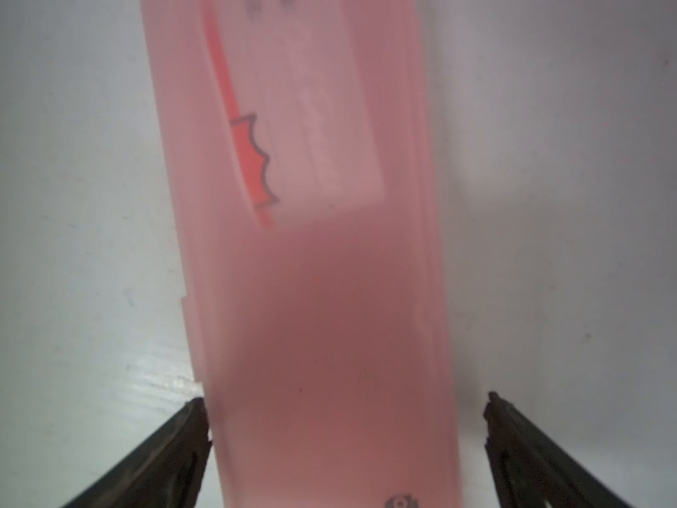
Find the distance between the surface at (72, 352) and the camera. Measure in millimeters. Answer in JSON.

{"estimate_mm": 103}

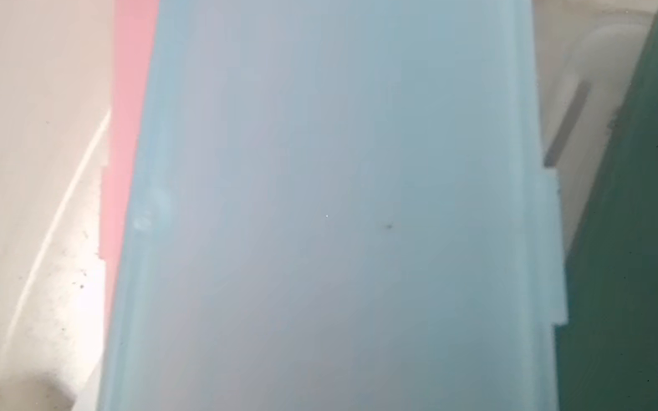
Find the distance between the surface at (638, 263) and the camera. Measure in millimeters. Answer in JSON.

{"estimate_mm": 143}

